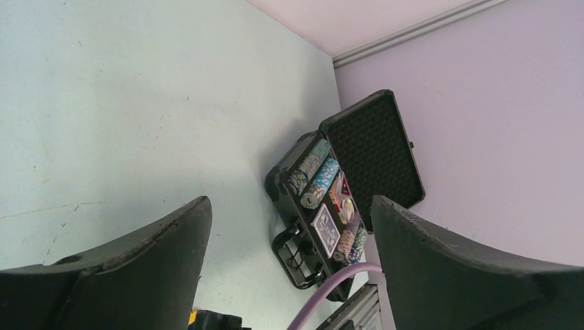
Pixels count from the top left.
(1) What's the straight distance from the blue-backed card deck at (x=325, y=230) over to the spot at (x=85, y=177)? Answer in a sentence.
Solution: A string stretched from the blue-backed card deck at (x=325, y=230) to the spot at (x=85, y=177) would measure 42.6 cm.
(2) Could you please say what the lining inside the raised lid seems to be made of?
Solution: It seems to be made of dark, textured foam.
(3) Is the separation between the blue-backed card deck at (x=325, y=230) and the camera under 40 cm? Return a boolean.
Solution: False
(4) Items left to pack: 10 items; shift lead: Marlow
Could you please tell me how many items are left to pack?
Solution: 10 items
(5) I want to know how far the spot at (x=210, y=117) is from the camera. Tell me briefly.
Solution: The spot at (x=210, y=117) sits 47.5 cm from the camera.
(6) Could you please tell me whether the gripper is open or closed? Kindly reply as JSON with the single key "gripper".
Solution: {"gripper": "open"}
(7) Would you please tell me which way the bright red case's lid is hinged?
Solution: I'm sorry, but the case in view is black rather than bright red.
